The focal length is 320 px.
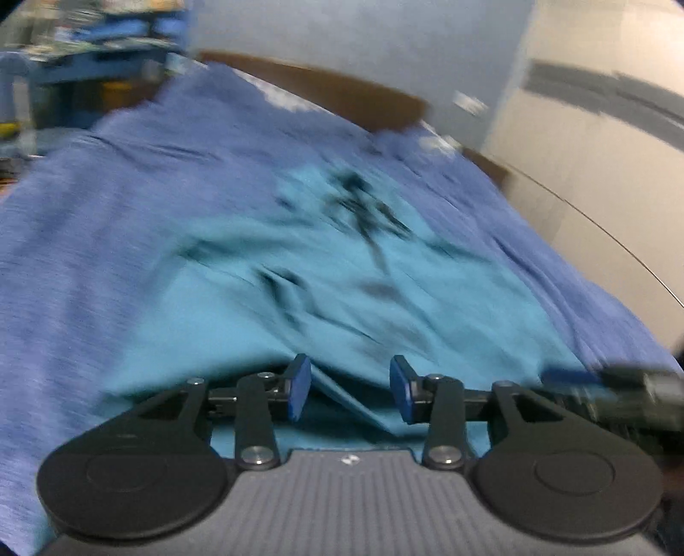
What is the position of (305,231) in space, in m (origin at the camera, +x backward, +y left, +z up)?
(-0.505, 0.066, 0.097)

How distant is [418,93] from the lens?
172.3 centimetres

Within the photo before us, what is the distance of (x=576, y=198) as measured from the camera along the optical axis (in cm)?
126.2

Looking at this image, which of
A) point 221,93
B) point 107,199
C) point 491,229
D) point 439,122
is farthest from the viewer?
point 439,122

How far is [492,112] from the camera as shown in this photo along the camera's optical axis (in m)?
1.812

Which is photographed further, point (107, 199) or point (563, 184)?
point (563, 184)

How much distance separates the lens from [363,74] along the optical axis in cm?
163.3

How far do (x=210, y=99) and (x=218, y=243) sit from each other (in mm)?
1268

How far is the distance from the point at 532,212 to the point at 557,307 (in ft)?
4.292

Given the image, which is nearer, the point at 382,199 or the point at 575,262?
the point at 382,199

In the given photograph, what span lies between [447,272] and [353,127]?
1409 millimetres

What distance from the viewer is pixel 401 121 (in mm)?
1783

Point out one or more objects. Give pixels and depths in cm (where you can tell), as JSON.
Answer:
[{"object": "wardrobe", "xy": [599, 150], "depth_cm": 107.6}, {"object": "garment", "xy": [385, 300]}]

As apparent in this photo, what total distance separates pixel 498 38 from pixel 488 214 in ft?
5.368

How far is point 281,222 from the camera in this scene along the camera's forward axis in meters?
0.503

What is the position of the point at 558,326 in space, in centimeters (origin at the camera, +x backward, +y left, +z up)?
(-49.3, -39.6, -6.6)

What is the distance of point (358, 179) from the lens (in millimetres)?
666

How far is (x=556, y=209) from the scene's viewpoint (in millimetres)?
1410
